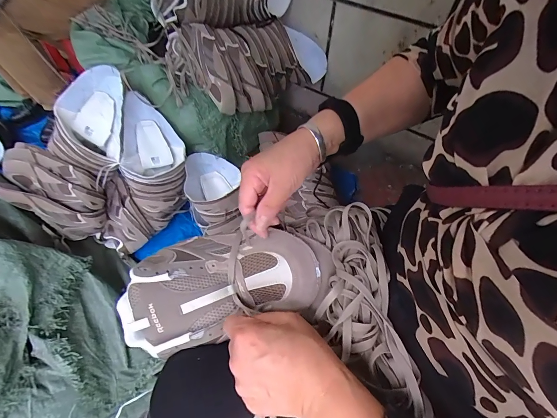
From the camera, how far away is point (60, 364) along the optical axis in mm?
628

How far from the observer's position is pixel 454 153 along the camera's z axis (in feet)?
0.61

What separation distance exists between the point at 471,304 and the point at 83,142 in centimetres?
97.4

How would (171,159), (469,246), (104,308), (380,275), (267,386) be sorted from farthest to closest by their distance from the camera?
(171,159)
(104,308)
(380,275)
(267,386)
(469,246)

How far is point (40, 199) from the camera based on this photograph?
0.72 m

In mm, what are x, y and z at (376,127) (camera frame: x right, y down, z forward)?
(116, -97, 350)

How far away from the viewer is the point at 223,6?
0.68m

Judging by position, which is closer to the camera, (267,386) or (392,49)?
(267,386)

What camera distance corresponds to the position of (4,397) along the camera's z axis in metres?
0.56

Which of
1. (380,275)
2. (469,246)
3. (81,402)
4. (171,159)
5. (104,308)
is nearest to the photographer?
(469,246)

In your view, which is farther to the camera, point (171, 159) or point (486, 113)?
point (171, 159)

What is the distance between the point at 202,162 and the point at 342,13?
57.4 centimetres

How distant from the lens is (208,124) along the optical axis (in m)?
0.87

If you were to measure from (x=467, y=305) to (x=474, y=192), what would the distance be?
6.4cm

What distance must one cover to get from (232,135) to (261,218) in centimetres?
65.2

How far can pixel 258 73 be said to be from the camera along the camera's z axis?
808 mm

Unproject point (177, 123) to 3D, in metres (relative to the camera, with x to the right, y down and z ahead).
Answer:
(-0.296, -0.249, 0.859)

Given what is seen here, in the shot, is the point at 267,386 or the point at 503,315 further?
the point at 267,386

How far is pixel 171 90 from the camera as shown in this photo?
0.78m

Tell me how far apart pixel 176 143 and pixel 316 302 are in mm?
715

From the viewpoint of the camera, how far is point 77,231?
2.570 feet

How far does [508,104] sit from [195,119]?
0.80 m

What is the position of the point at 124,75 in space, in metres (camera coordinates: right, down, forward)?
(-0.416, -0.360, 0.794)
